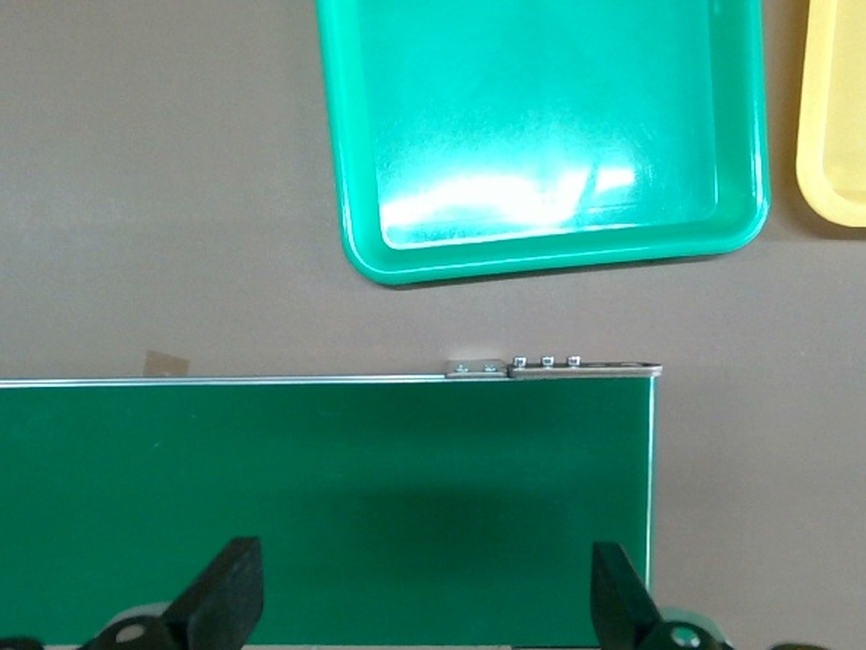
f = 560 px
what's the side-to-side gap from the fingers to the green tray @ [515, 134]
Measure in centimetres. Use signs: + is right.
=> 4.2
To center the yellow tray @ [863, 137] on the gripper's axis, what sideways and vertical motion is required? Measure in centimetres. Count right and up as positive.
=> (25.3, 16.8)
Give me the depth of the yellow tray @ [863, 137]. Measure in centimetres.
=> 33.9
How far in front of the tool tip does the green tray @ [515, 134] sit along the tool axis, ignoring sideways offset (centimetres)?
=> 20.6
